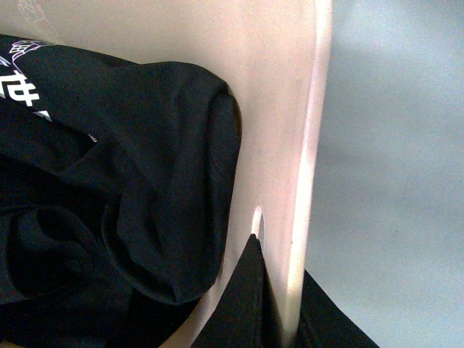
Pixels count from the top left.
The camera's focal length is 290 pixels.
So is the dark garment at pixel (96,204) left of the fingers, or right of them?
Left

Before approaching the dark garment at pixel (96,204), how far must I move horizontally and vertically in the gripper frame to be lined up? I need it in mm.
125 mm to the left / 73 mm down

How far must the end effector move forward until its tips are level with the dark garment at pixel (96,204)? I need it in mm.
124 mm

